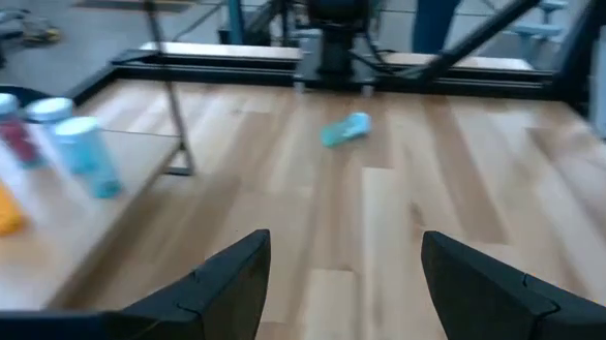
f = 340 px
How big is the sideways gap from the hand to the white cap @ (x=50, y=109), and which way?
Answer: left by 22.6cm
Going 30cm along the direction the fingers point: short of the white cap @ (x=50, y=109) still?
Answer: no
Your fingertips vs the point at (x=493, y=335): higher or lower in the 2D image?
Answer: higher
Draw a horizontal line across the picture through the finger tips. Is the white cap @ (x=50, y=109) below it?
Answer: no
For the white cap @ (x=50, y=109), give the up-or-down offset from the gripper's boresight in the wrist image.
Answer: up by 2.5cm
